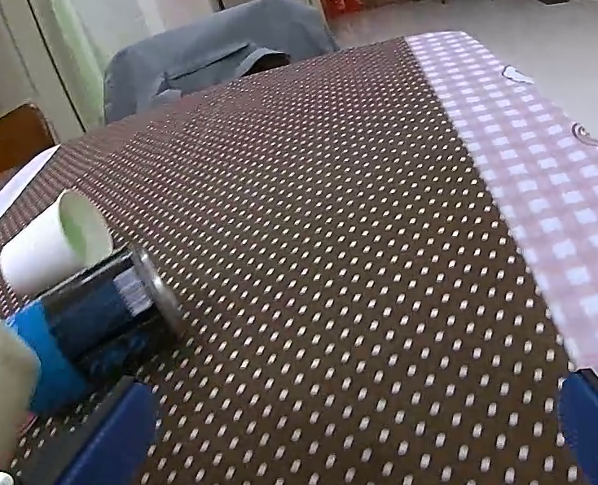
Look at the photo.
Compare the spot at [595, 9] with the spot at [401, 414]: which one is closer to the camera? spot at [401, 414]
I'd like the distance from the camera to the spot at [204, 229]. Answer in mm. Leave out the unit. 400
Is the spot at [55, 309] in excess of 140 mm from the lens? Yes.
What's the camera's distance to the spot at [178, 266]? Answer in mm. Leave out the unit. 368
